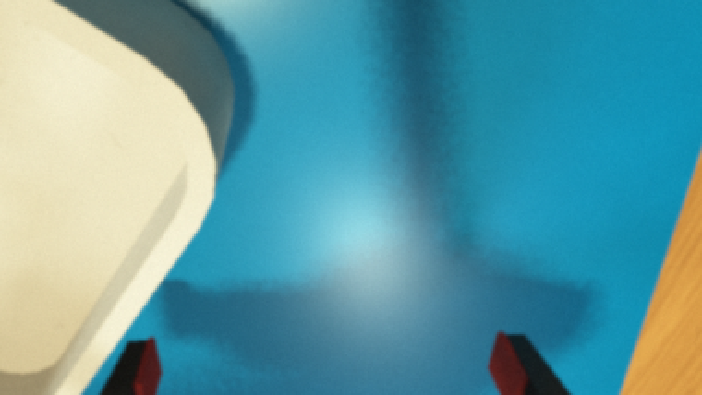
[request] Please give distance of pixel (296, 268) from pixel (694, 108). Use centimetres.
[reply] 12.0 cm
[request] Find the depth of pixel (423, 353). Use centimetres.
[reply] 18.5 cm
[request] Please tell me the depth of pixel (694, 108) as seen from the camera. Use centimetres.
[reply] 14.8 cm
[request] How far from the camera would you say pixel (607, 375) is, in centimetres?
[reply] 20.2 cm
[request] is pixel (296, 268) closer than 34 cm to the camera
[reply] yes
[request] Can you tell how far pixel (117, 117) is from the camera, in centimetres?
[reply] 12.3 cm
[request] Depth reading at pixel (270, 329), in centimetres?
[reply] 17.1 cm
